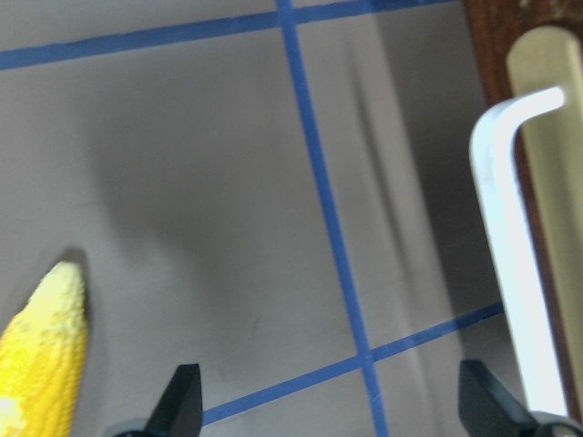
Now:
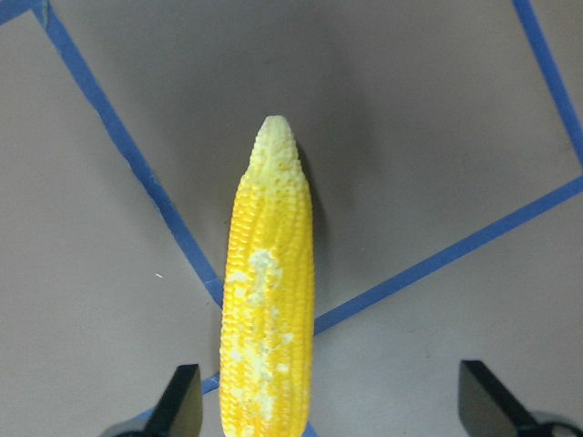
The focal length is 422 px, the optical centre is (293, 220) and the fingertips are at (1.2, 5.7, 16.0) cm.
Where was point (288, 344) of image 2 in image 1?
out of view
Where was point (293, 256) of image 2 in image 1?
[42, 409]
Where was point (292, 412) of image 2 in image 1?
out of view
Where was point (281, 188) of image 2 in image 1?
[47, 341]
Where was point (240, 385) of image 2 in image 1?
out of view
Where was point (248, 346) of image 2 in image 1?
out of view
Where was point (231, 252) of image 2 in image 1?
out of view
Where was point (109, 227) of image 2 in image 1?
out of view
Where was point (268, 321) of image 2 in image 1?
out of view
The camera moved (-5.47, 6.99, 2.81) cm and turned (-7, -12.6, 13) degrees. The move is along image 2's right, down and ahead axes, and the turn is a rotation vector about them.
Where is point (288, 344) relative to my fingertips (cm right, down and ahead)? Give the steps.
In image 1: out of view, so can't triangulate
Depth by eye ≈ 21.8 cm
Right of the camera = (x − centre x) × depth ÷ focal length = (288 − 293) × 21.8 ÷ 422 = -0.3 cm
Down from the camera = (y − centre y) × depth ÷ focal length = (344 − 220) × 21.8 ÷ 422 = 6.4 cm
Offset = (right, down, depth) − fingertips = (-0.3, 6.4, 21.8) − (1.2, 5.7, 16.0) = (-1.5, 0.7, 5.8) cm
Would the fingertips close on that exact spot? no
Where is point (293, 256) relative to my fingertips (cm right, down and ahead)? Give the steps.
In image 1: (42, 409)
Lens distortion: small
Corrected for the turn = (42, 409) rotated by (7, 12.6, -13) degrees = (198, 372)
Parallax in y = 372 − 256 = 116 px
Pixels from centre = 372 − 220 = 152 px
Depth = (focal length × move down − pixels from centre × move ahead) ÷ parallax = (422 × 6.99 − 152 × 2.81) ÷ 116 = (2949.78 − 427.12) ÷ 116 = 2522.66 ÷ 116 = 21.7 cm
Right of the camera = (x − centre x) × depth ÷ focal length = (293 − 293) × 21.7 ÷ 422 = 0.0 cm
Down from the camera = (y − centre y) × depth ÷ focal length = (256 − 220) × 21.7 ÷ 422 = 1.9 cm
Offset = (right, down, depth) − fingertips = (0.0, 1.9, 21.7) − (1.2, 5.7, 16.0) = (-1.2, -3.8, 5.7) cm
Would the fingertips close on that exact spot? no
